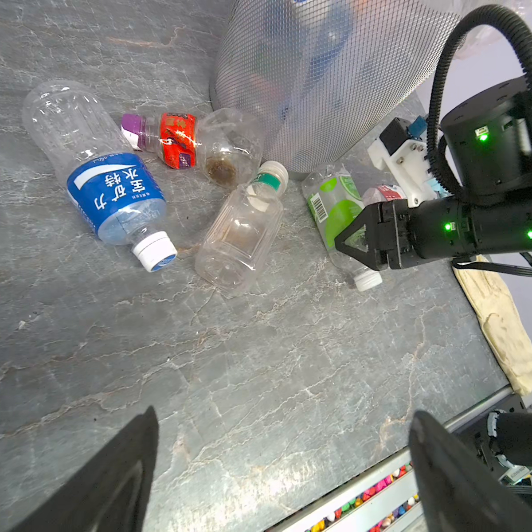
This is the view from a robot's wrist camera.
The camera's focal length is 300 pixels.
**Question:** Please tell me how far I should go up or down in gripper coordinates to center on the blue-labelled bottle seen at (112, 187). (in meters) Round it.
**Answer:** Move 0.03 meters up.

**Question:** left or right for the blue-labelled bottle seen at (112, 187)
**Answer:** Easy: left.

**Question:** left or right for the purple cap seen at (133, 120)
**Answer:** Easy: left.

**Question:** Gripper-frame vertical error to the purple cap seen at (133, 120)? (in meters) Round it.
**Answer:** Move the gripper 0.07 meters up.

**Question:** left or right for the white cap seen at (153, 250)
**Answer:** Easy: left.

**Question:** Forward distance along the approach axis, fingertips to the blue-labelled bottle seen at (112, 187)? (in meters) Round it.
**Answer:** I'd say 0.18 meters.

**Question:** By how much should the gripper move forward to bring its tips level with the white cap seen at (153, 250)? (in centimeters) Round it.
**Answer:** Something like 17 centimeters.

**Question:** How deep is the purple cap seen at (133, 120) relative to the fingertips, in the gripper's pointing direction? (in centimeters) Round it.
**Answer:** Roughly 27 centimeters.

